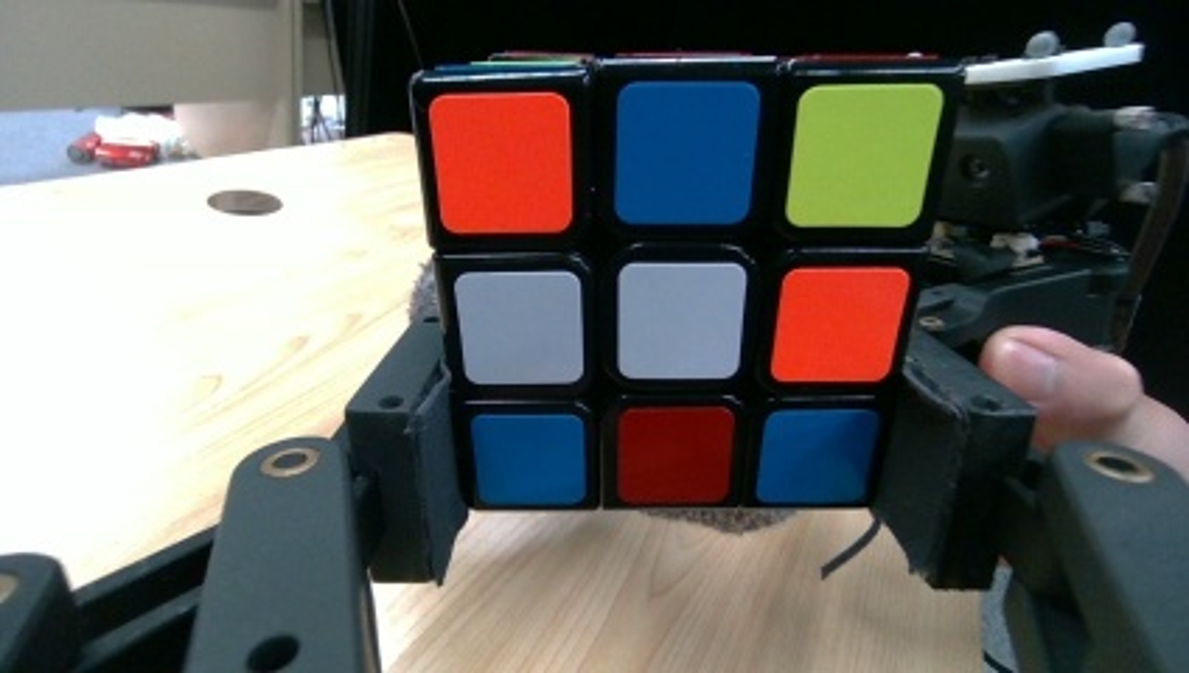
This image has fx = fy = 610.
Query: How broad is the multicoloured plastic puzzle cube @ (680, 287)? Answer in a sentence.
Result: I'd say 0.061 m.
